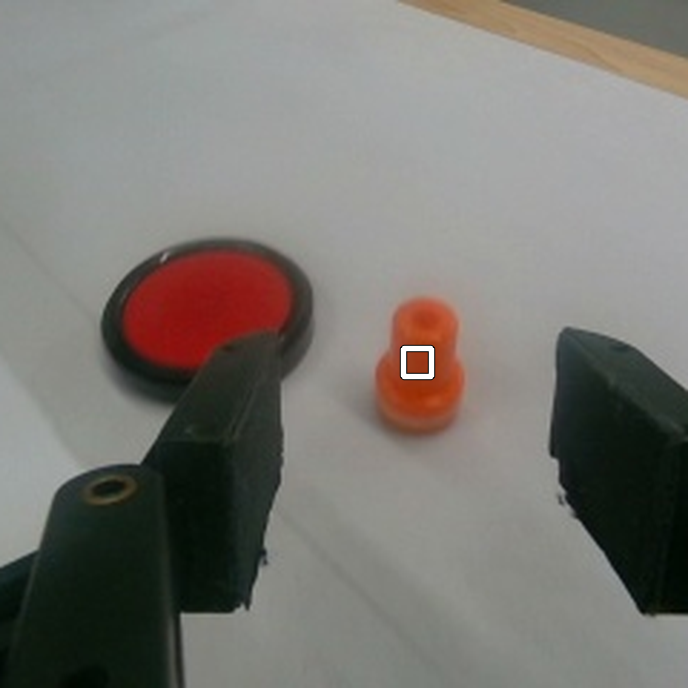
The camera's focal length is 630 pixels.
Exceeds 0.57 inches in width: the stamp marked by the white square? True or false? True.
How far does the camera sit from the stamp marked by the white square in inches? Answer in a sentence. It's 6.7 inches away.
